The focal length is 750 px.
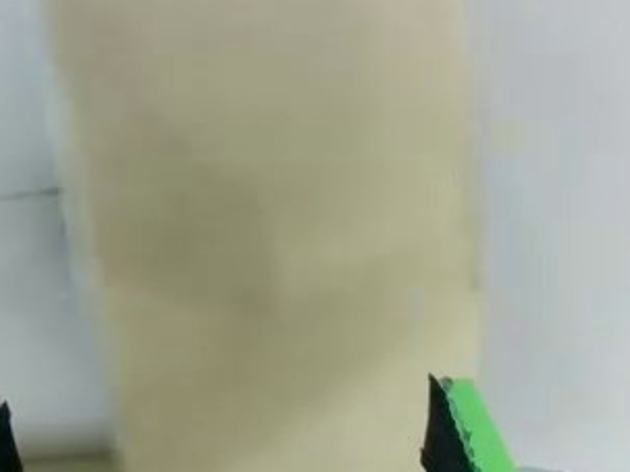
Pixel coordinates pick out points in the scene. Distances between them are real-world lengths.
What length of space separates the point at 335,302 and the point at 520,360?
0.616 feet

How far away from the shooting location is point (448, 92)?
20.7 cm

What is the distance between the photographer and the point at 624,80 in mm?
328

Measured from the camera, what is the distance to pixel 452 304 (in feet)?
0.730

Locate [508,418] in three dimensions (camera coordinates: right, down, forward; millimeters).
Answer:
(98, 90, 363)

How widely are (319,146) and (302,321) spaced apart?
0.146ft

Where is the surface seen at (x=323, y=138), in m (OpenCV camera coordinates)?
(0.002, -0.024, 0.187)

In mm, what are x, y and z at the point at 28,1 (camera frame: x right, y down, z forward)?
(-107, -91, 265)

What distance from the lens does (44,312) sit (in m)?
0.297

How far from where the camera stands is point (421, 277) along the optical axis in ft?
0.702

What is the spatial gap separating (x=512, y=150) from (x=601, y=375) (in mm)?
130

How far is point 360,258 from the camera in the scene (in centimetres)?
20.1

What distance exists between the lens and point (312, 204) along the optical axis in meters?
0.189

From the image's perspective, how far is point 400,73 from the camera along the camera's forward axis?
0.197 m

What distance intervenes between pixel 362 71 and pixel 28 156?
153 mm

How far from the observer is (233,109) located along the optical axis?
0.171 metres

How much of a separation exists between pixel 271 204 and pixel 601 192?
21.5cm
